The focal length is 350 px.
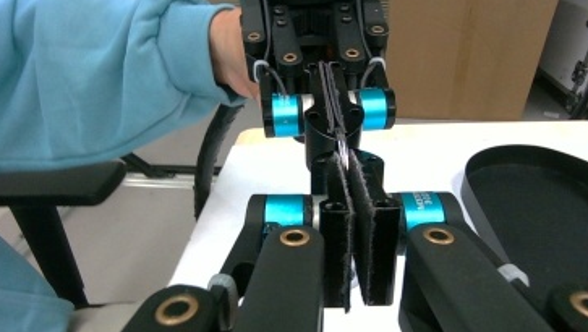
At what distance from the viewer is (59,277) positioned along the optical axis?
604 mm

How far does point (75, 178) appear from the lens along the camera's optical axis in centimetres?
50.2

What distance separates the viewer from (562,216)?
356 millimetres

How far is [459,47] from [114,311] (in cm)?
181.5

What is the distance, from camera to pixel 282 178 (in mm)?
462

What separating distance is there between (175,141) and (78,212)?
647mm

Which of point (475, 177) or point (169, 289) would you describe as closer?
point (169, 289)

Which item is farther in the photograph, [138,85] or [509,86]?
[509,86]

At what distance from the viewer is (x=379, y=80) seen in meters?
0.156

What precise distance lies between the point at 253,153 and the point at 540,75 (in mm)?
2329

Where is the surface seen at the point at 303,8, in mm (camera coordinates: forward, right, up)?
(178, 5, 79)

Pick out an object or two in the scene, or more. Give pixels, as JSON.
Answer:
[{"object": "strip", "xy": [342, 153]}]

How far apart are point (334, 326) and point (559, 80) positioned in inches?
91.18

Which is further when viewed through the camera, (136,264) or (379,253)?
(136,264)

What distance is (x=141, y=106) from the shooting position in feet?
1.020

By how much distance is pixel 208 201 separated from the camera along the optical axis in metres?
0.435

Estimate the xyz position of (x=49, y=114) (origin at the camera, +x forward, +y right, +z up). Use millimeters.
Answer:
(317, -215, 46)

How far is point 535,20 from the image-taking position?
61.96 inches
